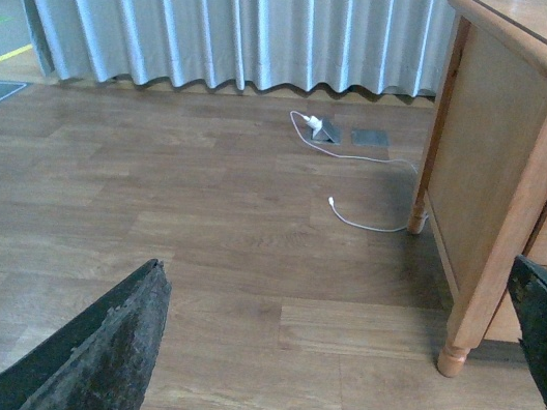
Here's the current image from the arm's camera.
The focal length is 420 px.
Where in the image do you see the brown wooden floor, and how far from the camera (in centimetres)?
(168,209), 105.7 cm
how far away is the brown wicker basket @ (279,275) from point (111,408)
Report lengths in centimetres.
Not in this picture.
